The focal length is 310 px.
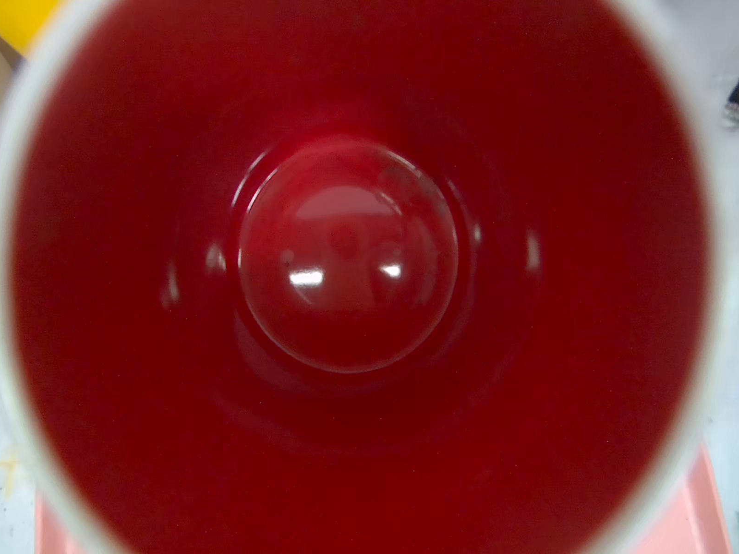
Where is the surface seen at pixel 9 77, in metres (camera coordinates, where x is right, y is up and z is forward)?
(-0.207, 0.107, 0.158)

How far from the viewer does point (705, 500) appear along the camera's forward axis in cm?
21.2

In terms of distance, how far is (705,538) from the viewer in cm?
21.3

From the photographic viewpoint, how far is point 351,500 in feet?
0.222

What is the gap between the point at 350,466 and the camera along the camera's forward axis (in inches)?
3.02

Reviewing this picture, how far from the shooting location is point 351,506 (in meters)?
0.068

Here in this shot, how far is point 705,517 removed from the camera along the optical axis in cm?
21.3

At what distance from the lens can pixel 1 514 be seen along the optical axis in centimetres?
15.9

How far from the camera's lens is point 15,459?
0.163 meters

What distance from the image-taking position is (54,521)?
15.7 centimetres
